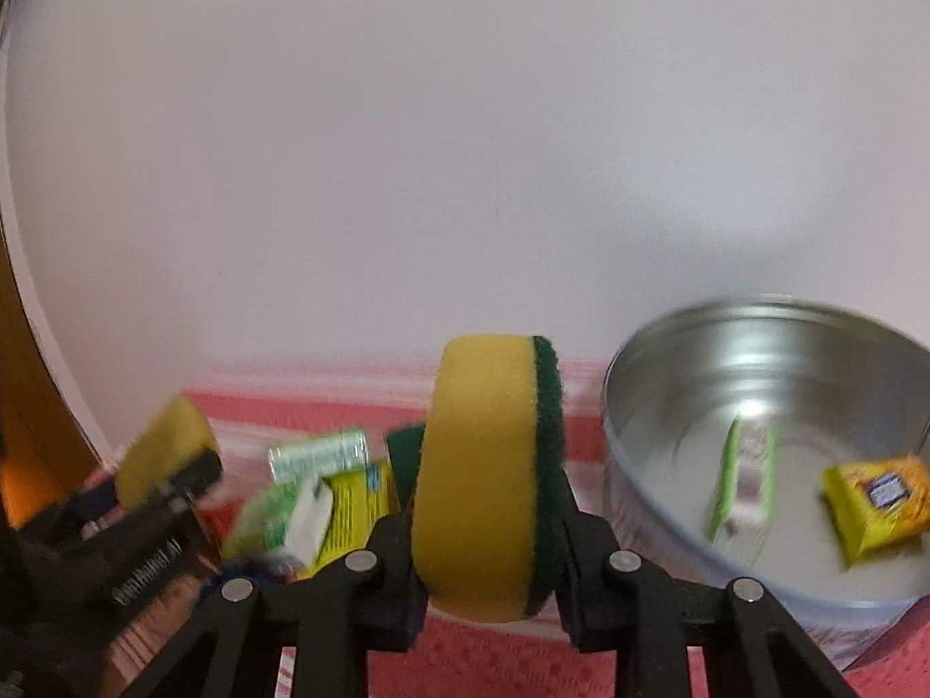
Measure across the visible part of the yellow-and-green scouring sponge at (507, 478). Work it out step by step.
Actual size ≈ 2.9 cm
Edge pixels: (416, 478), (564, 478)
Size in pixels = 564 − 416 = 148 px
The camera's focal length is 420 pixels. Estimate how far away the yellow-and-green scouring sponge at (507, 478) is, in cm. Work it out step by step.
Depth = focal length × actual size ÷ size in pixels = 420 × 2.9 ÷ 148 = 8.2 cm
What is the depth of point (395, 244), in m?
0.402
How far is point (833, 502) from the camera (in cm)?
20.1
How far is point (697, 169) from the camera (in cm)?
27.4
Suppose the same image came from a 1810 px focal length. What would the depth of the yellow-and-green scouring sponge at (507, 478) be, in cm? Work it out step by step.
Depth = focal length × actual size ÷ size in pixels = 1810 × 2.9 ÷ 148 = 35.5 cm
